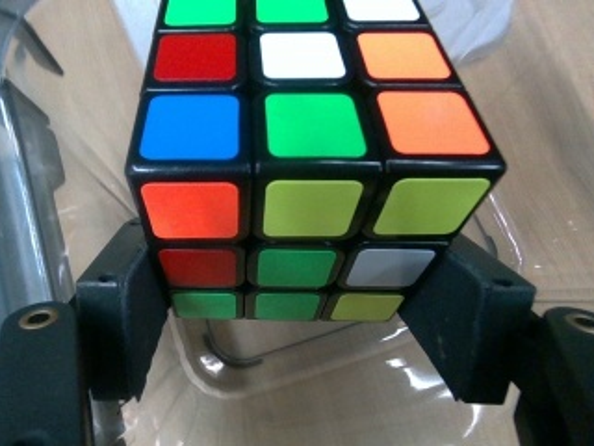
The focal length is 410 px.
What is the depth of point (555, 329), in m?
0.06
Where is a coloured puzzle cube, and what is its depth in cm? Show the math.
Position in the image: (316, 166)
Opposite edges: (129, 160), (502, 160)
Span in the image = 502 − 129 = 373 px
Physical span ≈ 5.7 cm
Distance from the camera = focal length × physical span ÷ span in the image = 410 × 5.7 ÷ 373 = 6.3 cm
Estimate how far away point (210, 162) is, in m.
0.06
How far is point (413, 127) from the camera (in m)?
0.07
